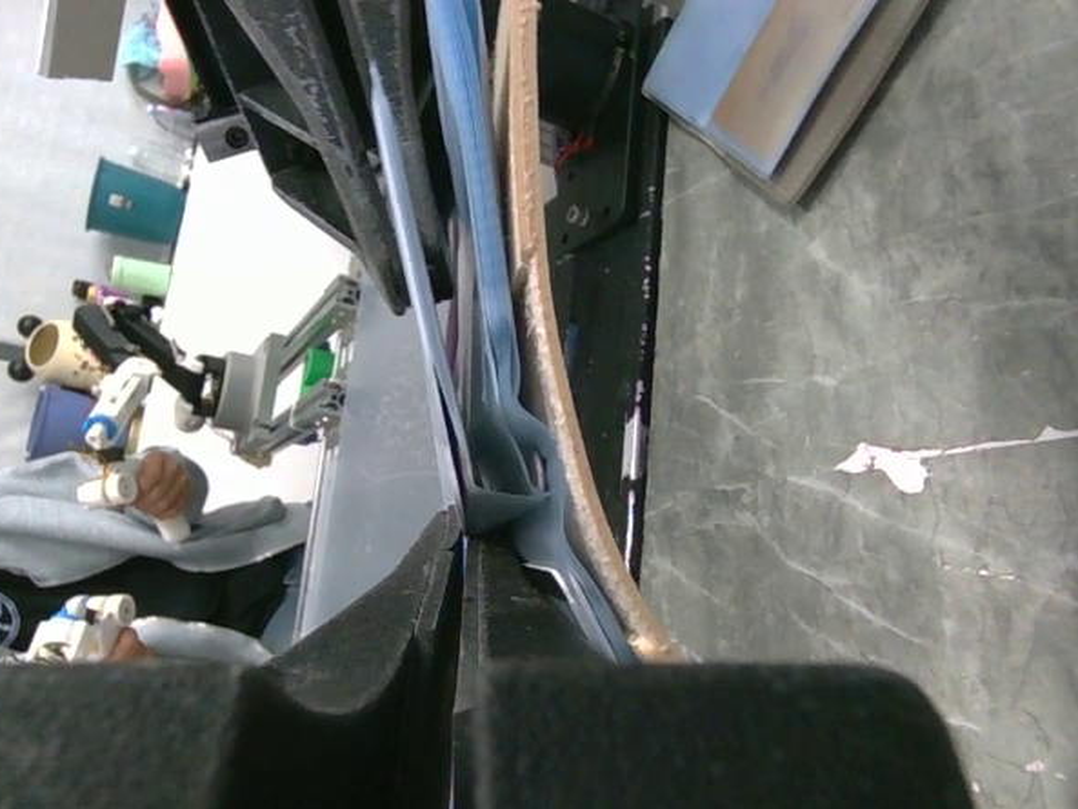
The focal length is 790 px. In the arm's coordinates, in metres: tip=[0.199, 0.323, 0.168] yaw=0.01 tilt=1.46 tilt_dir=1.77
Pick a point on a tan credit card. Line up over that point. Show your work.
Tan credit card: pixel (778, 55)
Where the gripper would land: (970, 626)
Offset right in the image ≈ -0.003 m
Offset up in the image ≈ 0.228 m
Image right, in the arm's axes = (cos(yaw), sin(yaw)) = (cos(0.01), sin(0.01)) = (1.000, 0.010)
Image up, in the arm's axes = (-sin(yaw), cos(yaw)) = (-0.010, 1.000)
Move = offset right × image right + offset up × image up = -0.003 × (1.000, 0.010) + 0.228 × (-0.010, 1.000) = (-0.005, 0.228) m
Goal = tip + move = (0.199, 0.323) + (-0.005, 0.228) = (0.194, 0.551) m
Distance to move = √((-0.005)² + 0.228²) = 0.228 m
Lined up before moving (within 0.02 m)? 0.228 ≥ 0.02, so no
